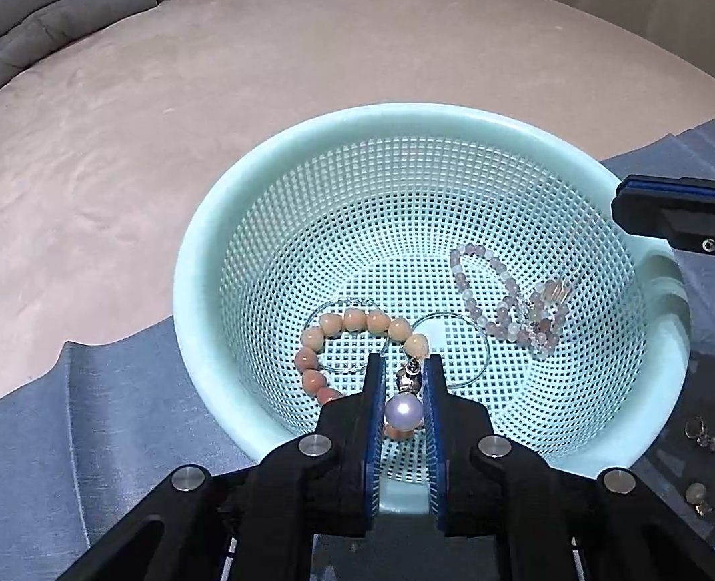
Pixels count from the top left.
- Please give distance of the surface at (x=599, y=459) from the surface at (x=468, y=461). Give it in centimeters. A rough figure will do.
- The distance is about 5 centimeters.
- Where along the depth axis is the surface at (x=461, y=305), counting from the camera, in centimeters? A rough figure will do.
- Roughly 22 centimeters.
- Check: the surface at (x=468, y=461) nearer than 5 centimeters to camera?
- no
